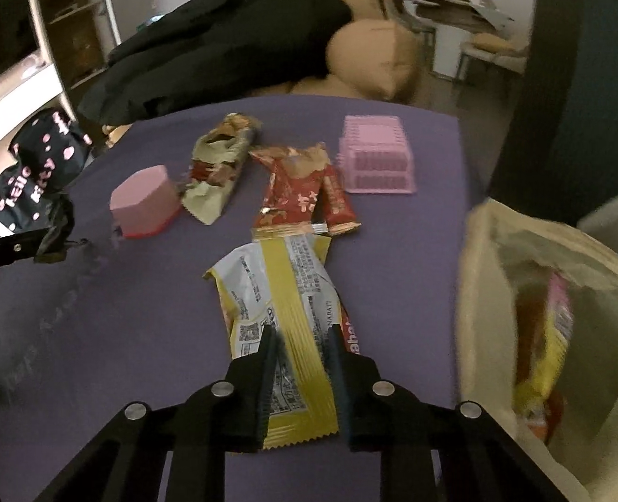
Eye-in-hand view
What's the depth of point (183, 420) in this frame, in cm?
approx. 6 centimeters
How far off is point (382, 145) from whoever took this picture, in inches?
approx. 8 inches
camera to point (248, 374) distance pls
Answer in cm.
approx. 8 centimeters
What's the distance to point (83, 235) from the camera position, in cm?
approx. 24 centimeters
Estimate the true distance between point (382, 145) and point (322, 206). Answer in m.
approx. 0.07 meters
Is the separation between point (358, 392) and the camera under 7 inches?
yes
